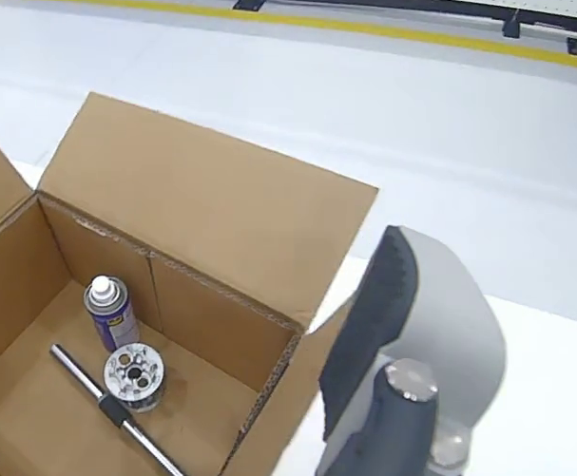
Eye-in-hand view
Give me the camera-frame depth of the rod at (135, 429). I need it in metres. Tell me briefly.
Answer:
About 0.43 m from the camera.
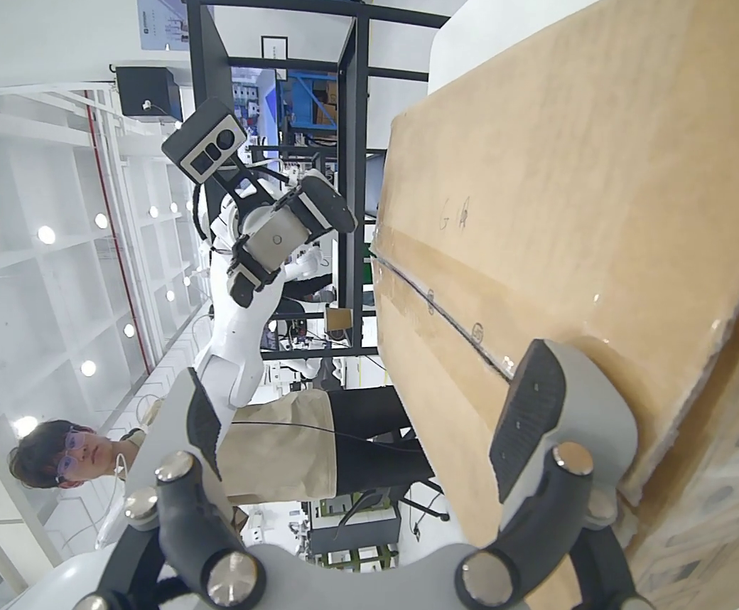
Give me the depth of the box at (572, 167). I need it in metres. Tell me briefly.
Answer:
About 0.10 m from the camera.
